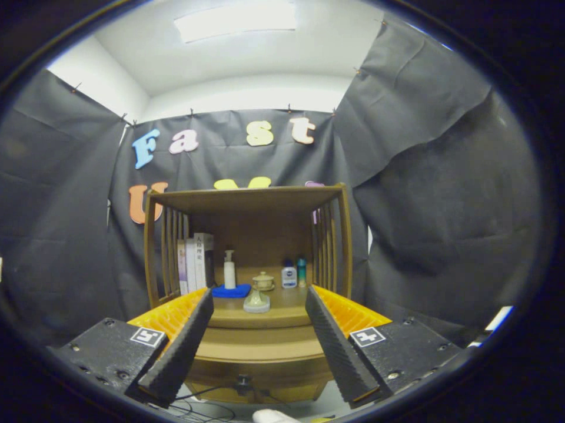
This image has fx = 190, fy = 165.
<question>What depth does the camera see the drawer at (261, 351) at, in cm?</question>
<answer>Looks like 35.0 centimetres.</answer>
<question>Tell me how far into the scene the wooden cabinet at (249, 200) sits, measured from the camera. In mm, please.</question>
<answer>About 569 millimetres from the camera.</answer>
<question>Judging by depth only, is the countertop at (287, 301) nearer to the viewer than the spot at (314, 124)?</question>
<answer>Yes</answer>
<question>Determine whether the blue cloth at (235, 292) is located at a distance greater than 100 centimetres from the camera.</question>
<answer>No</answer>
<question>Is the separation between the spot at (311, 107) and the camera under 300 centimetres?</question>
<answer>Yes</answer>
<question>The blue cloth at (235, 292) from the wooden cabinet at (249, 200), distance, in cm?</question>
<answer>Straight line: 37.6 centimetres.</answer>
